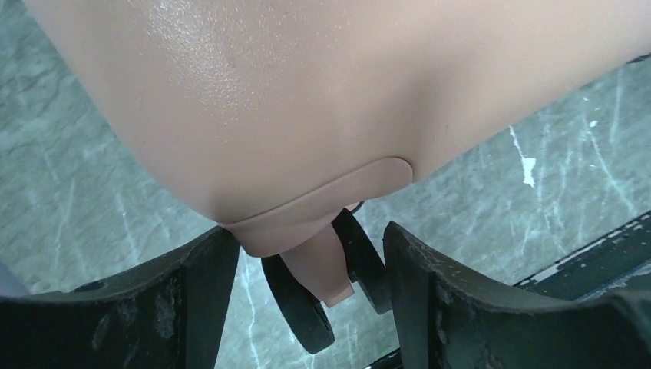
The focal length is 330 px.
Need to know how much deeper the surface at x=139, y=231 is than the surface at x=173, y=41. Reply in plain English.
The front-to-back separation from the surface at x=173, y=41 back to the surface at x=139, y=231 is 9.8 inches.
How far does the wheel at x=307, y=307 lie from the point of view of this shot? Reply in plain English.
The range from the camera to the wheel at x=307, y=307 is 5.8 inches.
Say the depth of the surface at x=304, y=110. Reply in plain English.
Measured from the camera, the surface at x=304, y=110 is 3.4 inches away.
Looking at this photo, what's the depth of the surface at x=457, y=81? Reply in plain English.
Relative to the camera, the surface at x=457, y=81 sits at a depth of 3.6 inches.
Does the surface at x=555, y=211 appear closer to the camera than the surface at x=253, y=62 in this picture? Yes or no?
No.
So how far is the surface at x=253, y=62 from the wheel at x=307, y=307? Reply in plain English.
Between the surface at x=253, y=62 and the wheel at x=307, y=307, the distance is 4.2 inches.
So how far away from us is the surface at x=415, y=105 in this picture? Reply in plain English.
The z-distance from the camera to the surface at x=415, y=105 is 3.6 inches.
